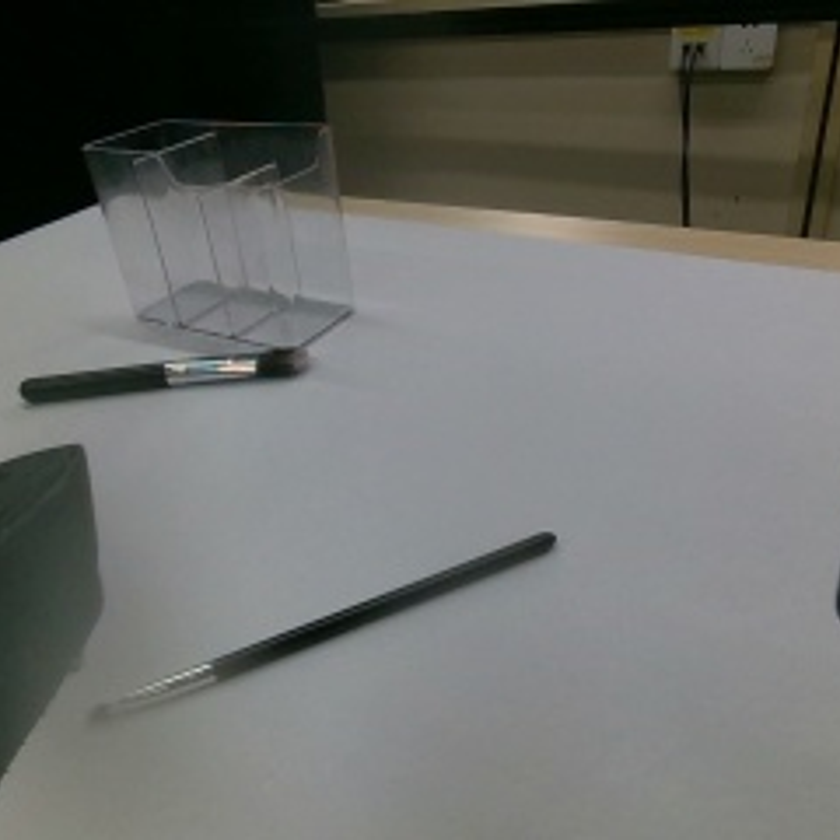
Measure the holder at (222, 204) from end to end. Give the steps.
Actual size ≈ 12.2 cm
Opposite edges: (205, 122), (234, 337)
Size in pixels = √((234 − 205)² + (337 − 122)²) = 217 px
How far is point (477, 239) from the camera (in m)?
0.502
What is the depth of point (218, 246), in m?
0.377
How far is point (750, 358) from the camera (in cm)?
33.6
